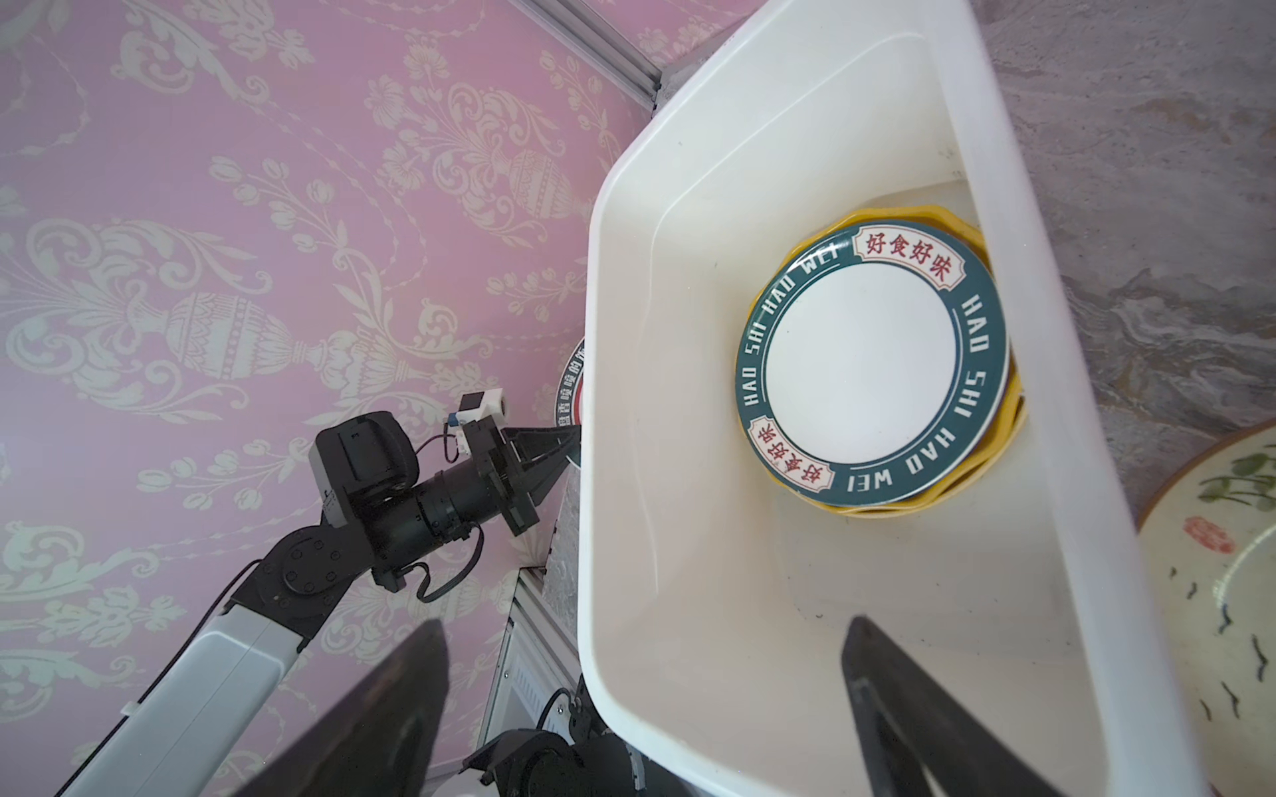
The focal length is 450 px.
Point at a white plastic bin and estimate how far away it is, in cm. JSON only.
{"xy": [728, 579], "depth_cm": 32.6}
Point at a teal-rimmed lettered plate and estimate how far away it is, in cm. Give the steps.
Position in the image: (874, 347)
Endpoints: (840, 229), (900, 499)
Size in the image = sqrt((900 - 840)**2 + (499 - 229)**2) = 277 px
Physical size ~ 17.8 cm
Depth = focal length * physical size / size in the image = 450 * 17.8 / 277 = 28.9 cm
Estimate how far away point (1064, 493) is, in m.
0.11
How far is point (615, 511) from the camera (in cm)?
28.1
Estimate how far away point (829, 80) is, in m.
0.25
